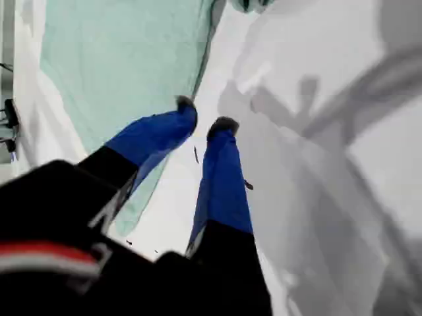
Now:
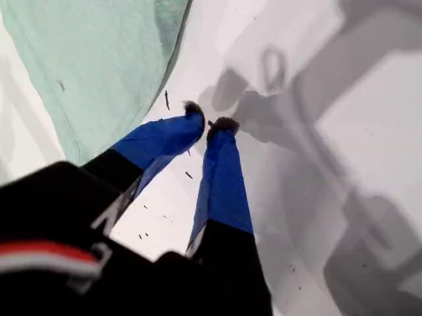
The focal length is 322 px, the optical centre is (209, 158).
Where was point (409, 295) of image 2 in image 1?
out of view
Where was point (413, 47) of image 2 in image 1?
[402, 85]
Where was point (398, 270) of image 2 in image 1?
out of view
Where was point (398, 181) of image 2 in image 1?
out of view
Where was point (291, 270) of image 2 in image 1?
out of view
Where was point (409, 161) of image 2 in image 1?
out of view
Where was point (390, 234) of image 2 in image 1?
out of view
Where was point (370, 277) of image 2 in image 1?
out of view
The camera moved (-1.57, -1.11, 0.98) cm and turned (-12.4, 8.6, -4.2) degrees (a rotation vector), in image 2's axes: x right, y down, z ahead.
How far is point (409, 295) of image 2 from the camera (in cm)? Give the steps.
Same point in image 1: out of view, so can't triangulate
Estimated depth ≈ 14.5 cm
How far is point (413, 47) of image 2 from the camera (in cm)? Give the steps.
Same point in image 1: (402, 85)
Lens distortion: small
Corrected for the turn = (402, 85) rotated by (12.4, -8.6, 4.2) degrees = (359, 29)
Disparity in x = 359 - 413 = -54 px
Pixels from centre = 359 - 209 = 150 px
Depth = (focal length · move right - pixels from centre · move ahead) / disparity = (322 · (-1.57) - 150 · 0.98) / (-54) = (-505.54 - 147) / (-54) = -652.54 / (-54) = 12.1 cm
